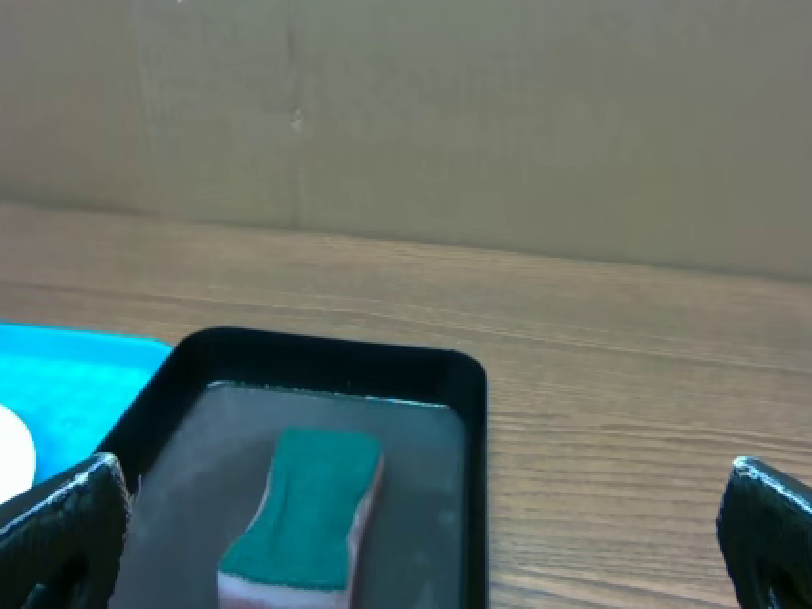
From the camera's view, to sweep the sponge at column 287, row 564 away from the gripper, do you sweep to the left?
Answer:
yes
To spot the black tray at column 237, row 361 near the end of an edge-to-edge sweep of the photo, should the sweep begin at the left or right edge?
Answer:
right
